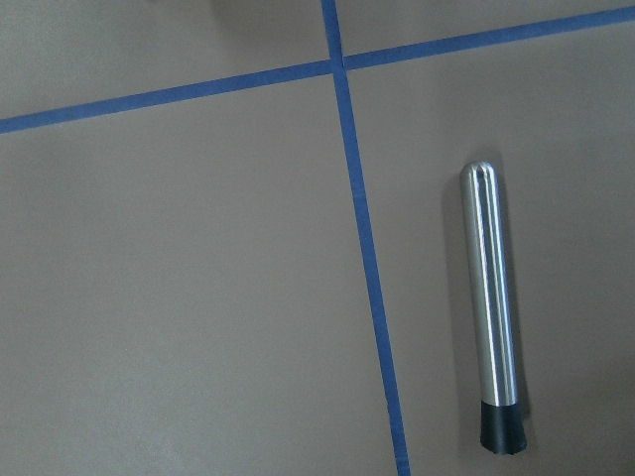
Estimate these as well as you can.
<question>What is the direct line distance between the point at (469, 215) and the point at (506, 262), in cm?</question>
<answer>4.9cm</answer>
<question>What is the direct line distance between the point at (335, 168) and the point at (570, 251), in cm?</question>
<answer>18.3cm</answer>
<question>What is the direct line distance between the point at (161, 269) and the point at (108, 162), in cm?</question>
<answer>8.7cm</answer>
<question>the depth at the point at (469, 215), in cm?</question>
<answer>32.4cm</answer>
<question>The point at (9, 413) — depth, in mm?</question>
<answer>359mm</answer>
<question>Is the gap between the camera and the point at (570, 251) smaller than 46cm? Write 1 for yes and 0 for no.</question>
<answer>1</answer>
